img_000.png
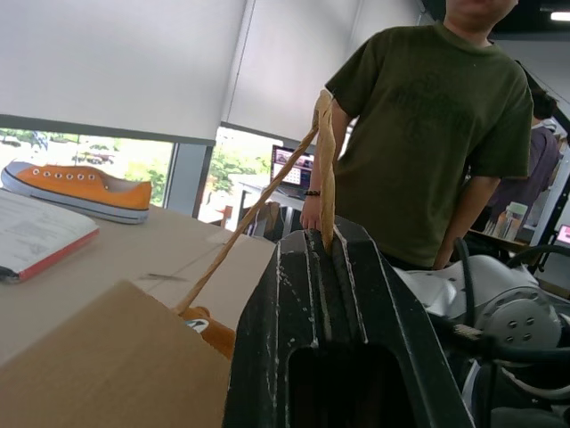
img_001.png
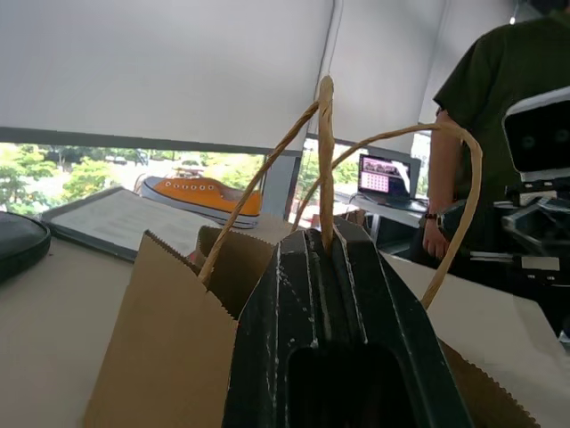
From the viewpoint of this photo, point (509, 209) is 206 millimetres away.
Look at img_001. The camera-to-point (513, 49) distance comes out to 889 millimetres.
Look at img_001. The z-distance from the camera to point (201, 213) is 699 millimetres.
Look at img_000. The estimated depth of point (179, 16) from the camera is 1134 millimetres.
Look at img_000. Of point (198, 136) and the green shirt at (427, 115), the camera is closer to the green shirt at (427, 115).
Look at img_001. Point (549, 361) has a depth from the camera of 438 millimetres.
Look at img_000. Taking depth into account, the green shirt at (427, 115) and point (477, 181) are 236 millimetres apart.
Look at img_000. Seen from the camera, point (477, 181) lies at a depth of 955 millimetres.
